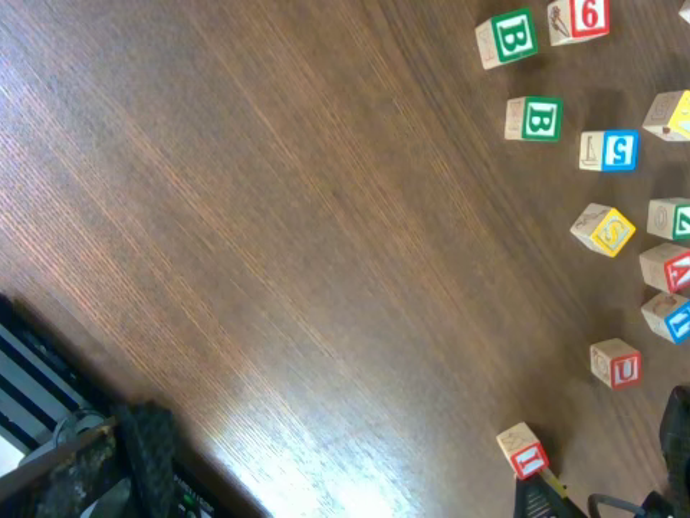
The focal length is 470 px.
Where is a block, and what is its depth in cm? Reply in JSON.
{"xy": [601, 229], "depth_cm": 37.0}
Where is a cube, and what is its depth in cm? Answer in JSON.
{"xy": [506, 35], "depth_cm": 31.9}
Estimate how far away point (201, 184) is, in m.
0.329
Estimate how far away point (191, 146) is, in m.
0.321
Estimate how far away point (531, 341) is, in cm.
41.5
